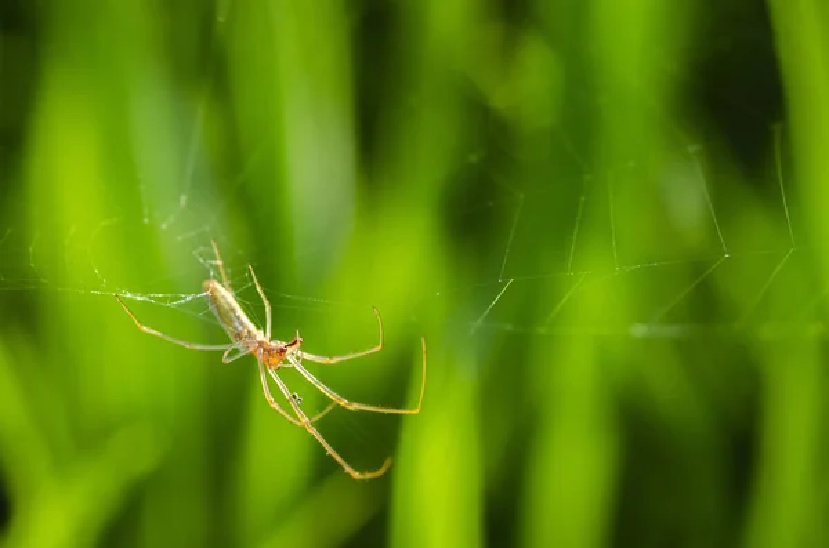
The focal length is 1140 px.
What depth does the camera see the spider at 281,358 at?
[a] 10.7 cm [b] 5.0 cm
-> [a] 10.7 cm
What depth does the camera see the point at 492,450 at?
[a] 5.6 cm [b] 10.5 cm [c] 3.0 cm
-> [b] 10.5 cm
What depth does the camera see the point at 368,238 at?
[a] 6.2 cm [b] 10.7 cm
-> [b] 10.7 cm
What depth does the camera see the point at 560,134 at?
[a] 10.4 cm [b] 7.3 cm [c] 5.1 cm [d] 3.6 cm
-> [a] 10.4 cm
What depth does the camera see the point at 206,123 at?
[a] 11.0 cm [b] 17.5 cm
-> [a] 11.0 cm
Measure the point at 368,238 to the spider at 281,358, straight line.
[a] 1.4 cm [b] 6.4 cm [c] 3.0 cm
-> [a] 1.4 cm
